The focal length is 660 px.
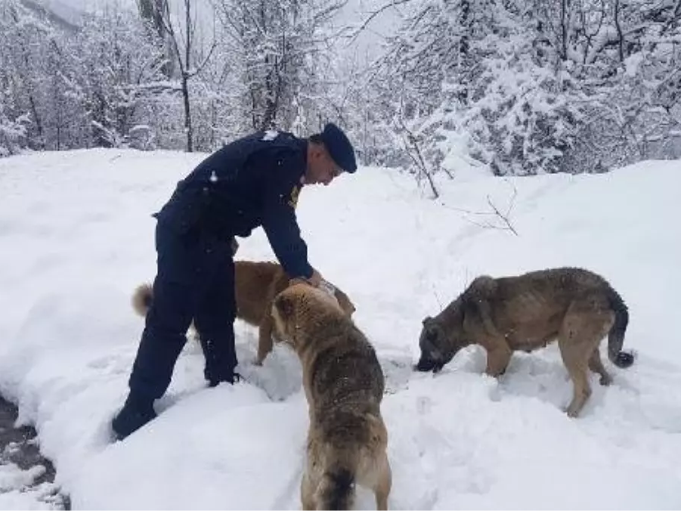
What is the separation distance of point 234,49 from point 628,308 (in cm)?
1622

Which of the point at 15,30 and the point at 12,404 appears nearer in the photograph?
the point at 12,404

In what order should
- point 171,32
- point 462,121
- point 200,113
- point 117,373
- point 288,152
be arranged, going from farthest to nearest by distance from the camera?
1. point 200,113
2. point 171,32
3. point 462,121
4. point 117,373
5. point 288,152

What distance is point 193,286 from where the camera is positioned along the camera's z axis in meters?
4.22

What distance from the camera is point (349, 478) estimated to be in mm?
2941

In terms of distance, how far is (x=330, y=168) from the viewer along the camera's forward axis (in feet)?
13.7

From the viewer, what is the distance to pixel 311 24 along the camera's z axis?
59.7 feet

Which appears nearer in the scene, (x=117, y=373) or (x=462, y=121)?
(x=117, y=373)

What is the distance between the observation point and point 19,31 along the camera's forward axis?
2108 centimetres

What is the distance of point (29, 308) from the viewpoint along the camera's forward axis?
6464mm

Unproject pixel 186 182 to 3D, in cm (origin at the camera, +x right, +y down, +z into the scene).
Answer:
(-100, -47, 423)

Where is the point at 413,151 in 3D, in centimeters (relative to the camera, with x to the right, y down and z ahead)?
(122, -175, 1111)

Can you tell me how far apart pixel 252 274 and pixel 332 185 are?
5214 millimetres

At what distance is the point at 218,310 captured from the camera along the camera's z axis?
15.3 ft

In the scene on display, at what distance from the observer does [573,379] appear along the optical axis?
14.7 ft

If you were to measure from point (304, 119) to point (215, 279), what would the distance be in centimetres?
1371

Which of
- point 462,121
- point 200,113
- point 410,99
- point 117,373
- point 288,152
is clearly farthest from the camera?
point 200,113

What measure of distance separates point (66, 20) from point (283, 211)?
77.1 ft

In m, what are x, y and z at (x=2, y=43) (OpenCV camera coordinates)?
(-10.89, -6.83, 20.84)

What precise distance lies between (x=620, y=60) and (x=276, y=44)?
388 inches

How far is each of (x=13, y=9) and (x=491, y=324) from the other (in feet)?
73.7

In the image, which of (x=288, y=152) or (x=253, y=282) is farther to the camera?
(x=253, y=282)

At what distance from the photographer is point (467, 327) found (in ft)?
16.6
